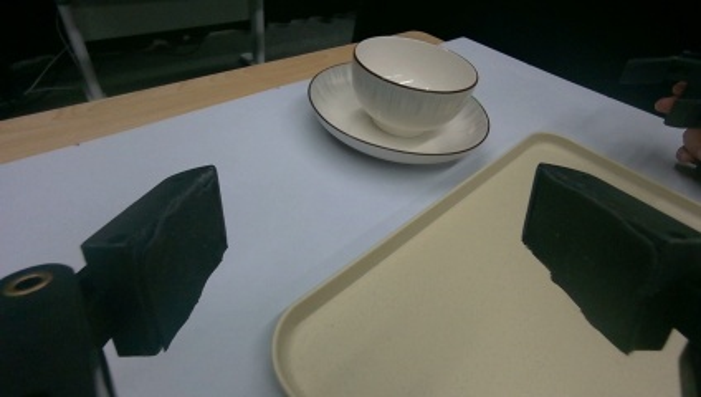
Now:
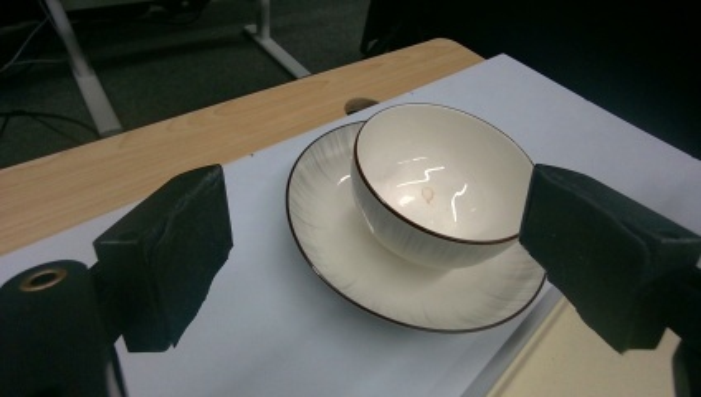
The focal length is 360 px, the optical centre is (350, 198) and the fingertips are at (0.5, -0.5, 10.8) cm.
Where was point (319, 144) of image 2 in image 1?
[327, 73]
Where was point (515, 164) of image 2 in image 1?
[466, 73]
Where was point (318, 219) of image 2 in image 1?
[331, 116]
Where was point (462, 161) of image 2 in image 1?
[429, 75]
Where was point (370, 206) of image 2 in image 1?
[373, 87]
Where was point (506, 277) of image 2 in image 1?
[464, 132]
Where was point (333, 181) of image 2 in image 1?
[338, 98]
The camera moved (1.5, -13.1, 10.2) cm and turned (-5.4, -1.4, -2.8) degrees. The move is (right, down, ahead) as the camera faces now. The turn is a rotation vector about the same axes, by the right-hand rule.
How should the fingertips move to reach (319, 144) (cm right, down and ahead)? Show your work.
Same point in image 1: (327, 73)
Lens distortion: small
Without the rotation = (327, 73) rotated by (5.4, 1.4, 2.8) degrees = (342, 33)
Shift in y = 33 − 144 = -111 px
Pixels from centre = 33 − 198 = -165 px
Depth = (focal length × move down − pixels from centre × move ahead) ÷ shift = (360 × (-13.1) − (-165) × 10.2) ÷ (-111) = (-4716 − (-1683)) ÷ (-111) = -3033 ÷ (-111) = 27.3 cm
Right of the camera = (x − centre x) × depth ÷ focal length = (319 − 350) × 27.3 ÷ 360 = -2.4 cm
Down from the camera = (y − centre y) × depth ÷ focal length = (144 − 198) × 27.3 ÷ 360 = -4.1 cm
From the fingertips = (right, down, depth) − fingertips = (-2.4, -4.1, 27.3) − (0.5, -0.5, 10.8) = (-2.9, -3.6, 16.5) cm
If I closed now, would that point be between the fingertips? no
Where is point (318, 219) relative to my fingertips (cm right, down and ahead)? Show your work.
Same point in image 1: (331, 116)
Lens distortion: small
Without the rotation = (331, 116) rotated by (5.4, 1.4, 2.8) degrees = (344, 79)
Shift in y = 79 − 219 = -140 px
Pixels from centre = 79 − 198 = -119 px
Depth = (focal length × move down − pixels from centre × move ahead) ÷ shift = (360 × (-13.1) − (-119) × 10.2) ÷ (-140) = (-4716 − (-1213.8)) ÷ (-140) = -3502.2 ÷ (-140) = 25.0 cm
Right of the camera = (x − centre x) × depth ÷ focal length = (318 − 350) × 25.0 ÷ 360 = -2.2 cm
Down from the camera = (y − centre y) × depth ÷ focal length = (219 − 198) × 25.0 ÷ 360 = 1.5 cm
From the fingertips = (right, down, depth) − fingertips = (-2.2, 1.5, 25.0) − (0.5, -0.5, 10.8) = (-2.7, 2.0, 14.2) cm
If I closed now, would that point be between the fingertips? no
